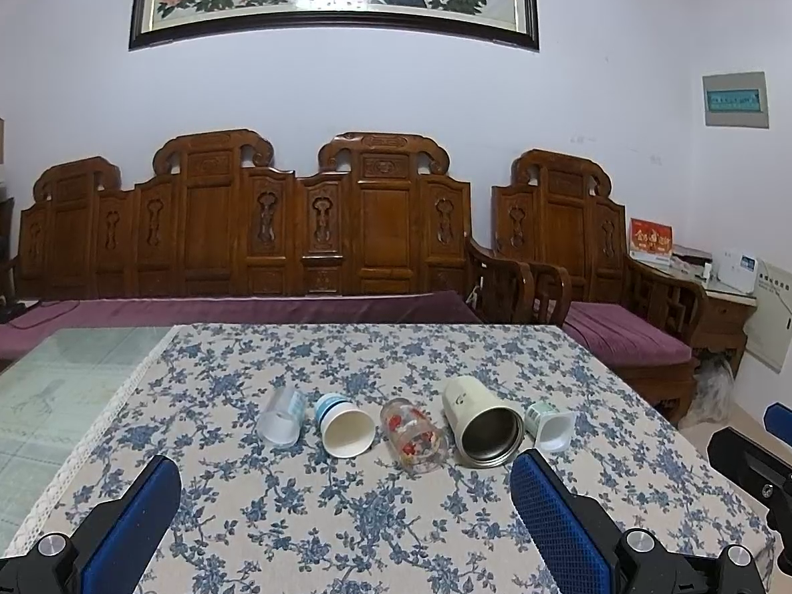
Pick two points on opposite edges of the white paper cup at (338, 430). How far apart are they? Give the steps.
Physical size ≈ 6.7 cm
Endpoints: (325, 446), (358, 407)
Size in the image = √((358 − 325)² + (446 − 407)²) = 51 px
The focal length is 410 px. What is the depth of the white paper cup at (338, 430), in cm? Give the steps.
Distance = focal length × physical size ÷ size in the image = 410 × 6.7 ÷ 51 = 53.9 cm
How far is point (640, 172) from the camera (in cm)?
151.4
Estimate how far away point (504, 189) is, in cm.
155.7
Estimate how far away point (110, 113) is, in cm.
142.5
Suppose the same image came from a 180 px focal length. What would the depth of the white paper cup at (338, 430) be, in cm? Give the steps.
Distance = focal length × physical size ÷ size in the image = 180 × 6.7 ÷ 51 = 23.6 cm
